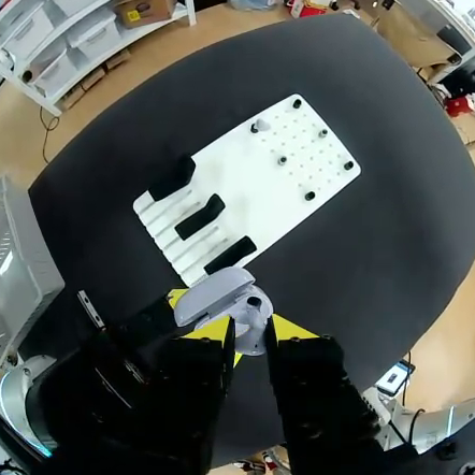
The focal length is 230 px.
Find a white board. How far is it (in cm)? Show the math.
Position in the image: (263, 188)
Edge pixels: (211, 144), (281, 237)
Apparent size = √((281 − 211)² + (237 − 144)²) = 116 px
True size ≈ 15.7 cm
Depth = focal length × true size ÷ apparent size = 230 × 15.7 ÷ 116 = 31.1 cm
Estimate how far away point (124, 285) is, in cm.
27.8
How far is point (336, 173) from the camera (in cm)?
30.5
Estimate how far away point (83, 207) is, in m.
0.273
